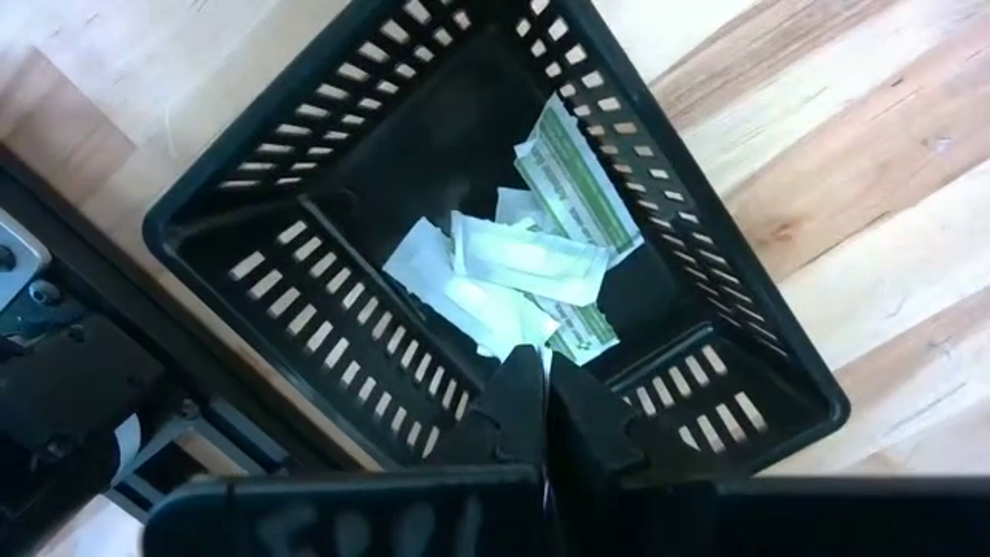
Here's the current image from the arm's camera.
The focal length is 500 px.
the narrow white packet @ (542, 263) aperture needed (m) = 0.019
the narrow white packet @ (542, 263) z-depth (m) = 0.165
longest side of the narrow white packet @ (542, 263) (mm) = 51
